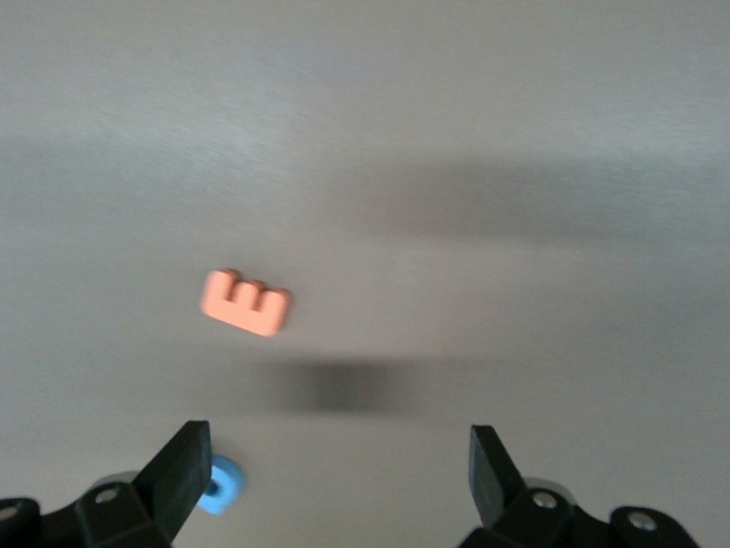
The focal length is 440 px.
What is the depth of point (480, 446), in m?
0.14
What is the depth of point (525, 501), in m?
0.10
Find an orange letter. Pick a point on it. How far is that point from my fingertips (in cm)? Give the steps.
Where the fingertips would meet: pixel (340, 446), depth ≈ 16.4 cm
Orange letter: pixel (245, 301), depth ≈ 18.4 cm
Ahead = object depth - fingertip depth = 18.4 - 16.4 = 2.0 cm
Right of the fingertips ≈ -4.1 cm
Down from the fingertips ≈ -5.3 cm
Total distance = √(ahead² + right² + down²) = √(2.0² + (-4.1)² + (-5.3)²) = 7.0 cm
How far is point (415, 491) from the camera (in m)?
0.21
